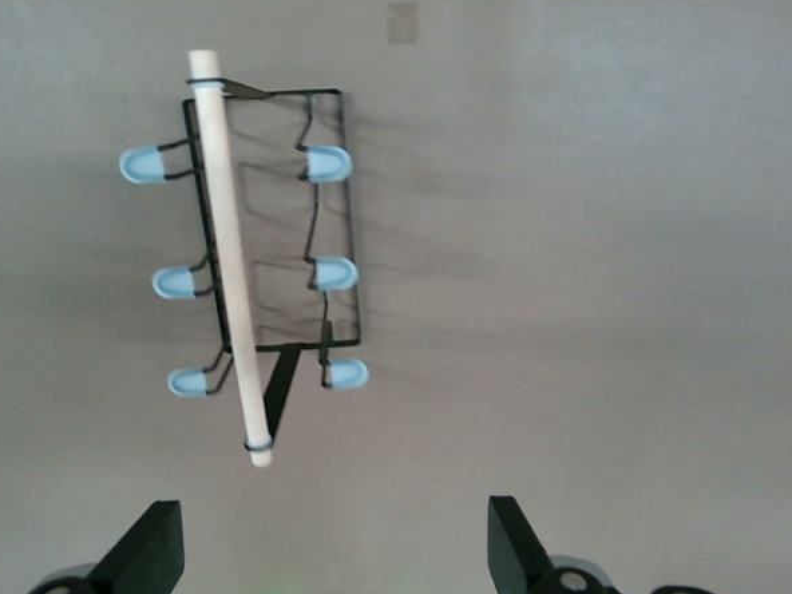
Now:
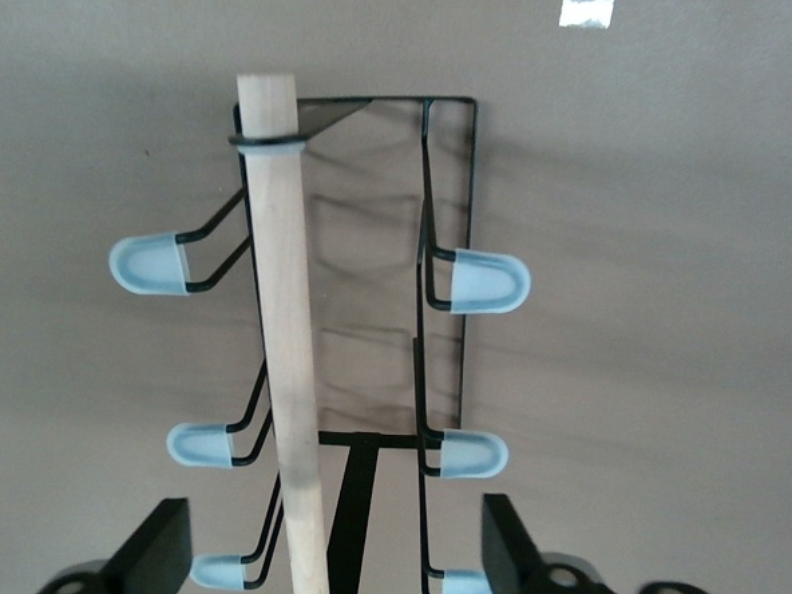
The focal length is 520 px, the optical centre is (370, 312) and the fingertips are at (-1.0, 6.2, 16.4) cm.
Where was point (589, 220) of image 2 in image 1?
[425, 167]
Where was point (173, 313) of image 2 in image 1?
[150, 250]
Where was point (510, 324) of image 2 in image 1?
[385, 246]
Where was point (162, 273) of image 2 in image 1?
[150, 170]
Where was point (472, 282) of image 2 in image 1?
[319, 162]
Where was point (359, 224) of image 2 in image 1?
[274, 181]
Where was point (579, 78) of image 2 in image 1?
[405, 75]
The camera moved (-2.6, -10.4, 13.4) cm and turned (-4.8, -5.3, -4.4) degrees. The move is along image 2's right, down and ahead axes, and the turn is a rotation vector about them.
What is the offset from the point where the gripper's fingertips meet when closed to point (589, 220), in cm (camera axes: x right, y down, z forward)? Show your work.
In image 1: (425, 167)
Lens distortion: small
With the camera's turn undone = (425, 167) rotated by (4.8, 5.3, 4.4) degrees = (490, 123)
Disparity in x = 490 − 589 = -99 px
Pixels from centre = 490 − 370 = 120 px
Depth = (focal length × move right − pixels from centre × move ahead) ÷ disparity = (520 × (-2.6) − 120 × 13.4) ÷ (-99) = (-1352 − 1608) ÷ (-99) = -2960 ÷ (-99) = 29.9 cm
Right of the camera = (x − centre x) × depth ÷ focal length = (589 − 370) × 29.9 ÷ 520 = 12.6 cm
Down from the camera = (y − centre y) × depth ÷ focal length = (220 − 312) × 29.9 ÷ 520 = -5.3 cm
Offset = (right, down, depth) − fingertips = (12.6, -5.3, 29.9) − (-1.0, 6.2, 16.4) = (13.6, -11.5, 13.5) cm
Would the fingertips close on that exact spot? no
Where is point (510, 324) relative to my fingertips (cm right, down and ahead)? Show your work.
In image 1: (385, 246)
Lens distortion: small
With the camera's turn undone = (385, 246) rotated by (4.8, 5.3, 4.4) degrees = (441, 204)
Disparity in y = 204 − 324 = -120 px
Pixels from centre = 204 − 312 = -108 px
Depth = (focal length × move down − pixels from centre × move ahead) ÷ disparity = (520 × (-10.4) − (-108) × 13.4) ÷ (-120) = (-5408 − (-1447.2)) ÷ (-120) = -3960.8 ÷ (-120) = 33.0 cm
Right of the camera = (x − centre x) × depth ÷ focal length = (510 − 370) × 33.0 ÷ 520 = 8.9 cm
Down from the camera = (y − centre y) × depth ÷ focal length = (324 − 312) × 33.0 ÷ 520 = 0.8 cm
Offset = (right, down, depth) − fingertips = (8.9, 0.8, 33.0) − (-1.0, 6.2, 16.4) = (9.9, -5.4, 16.6) cm
Would the fingertips close on that exact spot? no
